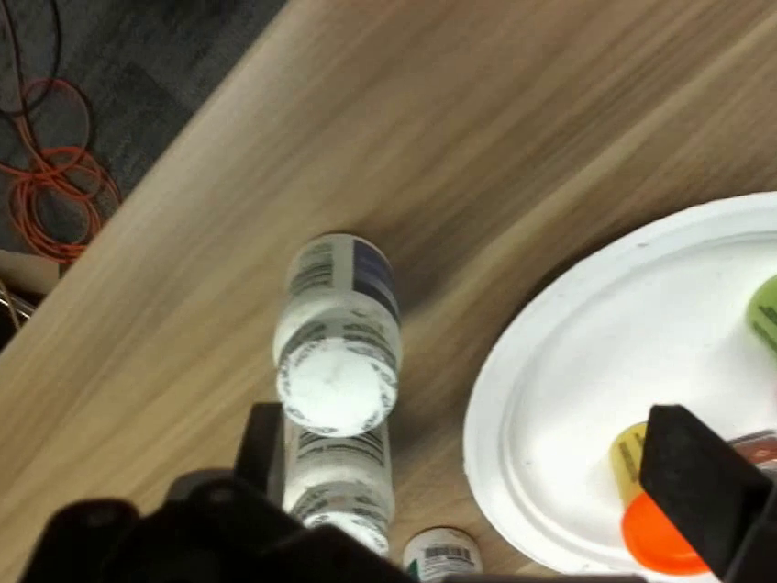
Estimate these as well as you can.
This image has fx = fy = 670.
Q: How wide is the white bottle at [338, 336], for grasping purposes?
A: A grasp on the white bottle at [338, 336] requires a jaw opening of about 4.3 centimeters.
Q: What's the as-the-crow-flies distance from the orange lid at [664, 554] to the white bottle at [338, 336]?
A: The estimated distance from the white bottle at [338, 336] to the orange lid at [664, 554] is 19.5 centimeters.
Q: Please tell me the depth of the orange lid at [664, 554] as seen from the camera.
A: In this image, the depth of the orange lid at [664, 554] is roughly 29.9 centimeters.
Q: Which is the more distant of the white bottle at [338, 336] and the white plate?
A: In this photo, of the white bottle at [338, 336] and the white plate, the more distant one is the white plate.
